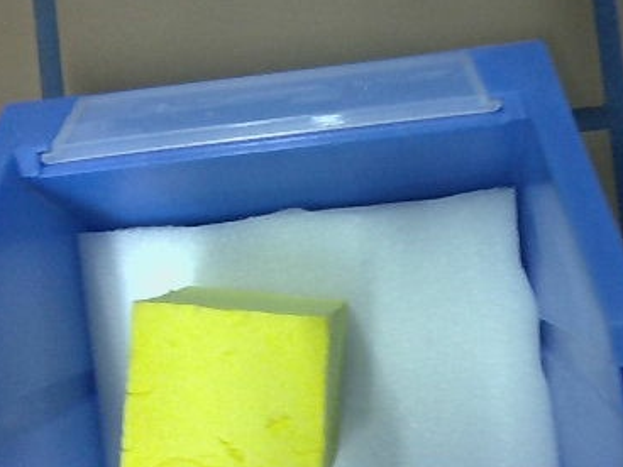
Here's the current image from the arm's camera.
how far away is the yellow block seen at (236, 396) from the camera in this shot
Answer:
The depth of the yellow block seen at (236, 396) is 243 millimeters.
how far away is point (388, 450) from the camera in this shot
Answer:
The depth of point (388, 450) is 296 millimeters.
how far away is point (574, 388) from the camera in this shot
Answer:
The depth of point (574, 388) is 239 millimeters.
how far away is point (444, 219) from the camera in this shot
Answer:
The depth of point (444, 219) is 294 millimeters.
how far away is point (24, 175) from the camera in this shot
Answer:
The depth of point (24, 175) is 280 millimeters.
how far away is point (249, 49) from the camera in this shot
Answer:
The depth of point (249, 49) is 338 millimeters.
